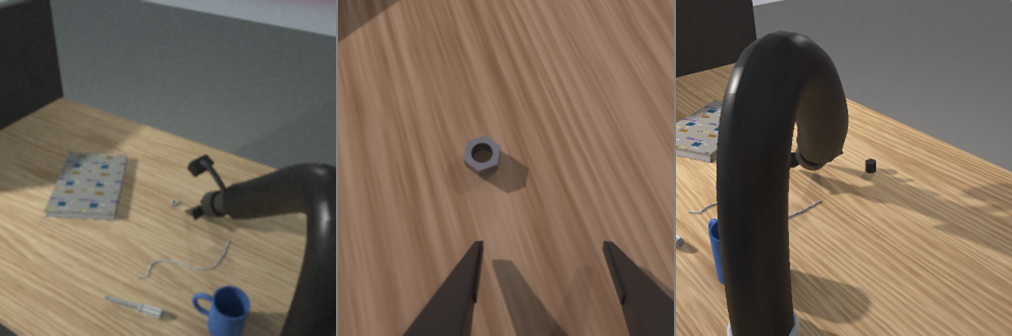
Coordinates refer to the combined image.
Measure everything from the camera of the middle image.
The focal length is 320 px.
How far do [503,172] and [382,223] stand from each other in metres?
0.060

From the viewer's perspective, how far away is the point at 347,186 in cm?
15.2

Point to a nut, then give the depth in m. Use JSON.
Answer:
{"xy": [479, 147], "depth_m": 0.155}

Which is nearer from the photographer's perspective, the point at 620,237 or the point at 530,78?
the point at 620,237

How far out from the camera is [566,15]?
0.624ft

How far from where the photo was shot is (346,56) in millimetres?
179

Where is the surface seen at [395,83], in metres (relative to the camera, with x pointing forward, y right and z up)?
(0.173, -0.060, 0.045)

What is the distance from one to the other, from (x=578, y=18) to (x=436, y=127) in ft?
0.350

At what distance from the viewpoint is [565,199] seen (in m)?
0.150

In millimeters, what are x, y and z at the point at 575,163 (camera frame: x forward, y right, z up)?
(156, 34, 2)

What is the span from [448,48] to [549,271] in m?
0.131

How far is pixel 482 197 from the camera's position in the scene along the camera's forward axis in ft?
0.493

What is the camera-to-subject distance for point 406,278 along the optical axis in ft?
0.450

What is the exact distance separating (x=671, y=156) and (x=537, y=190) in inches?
2.71

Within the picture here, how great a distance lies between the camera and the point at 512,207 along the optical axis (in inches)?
5.84

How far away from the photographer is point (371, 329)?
0.130 m
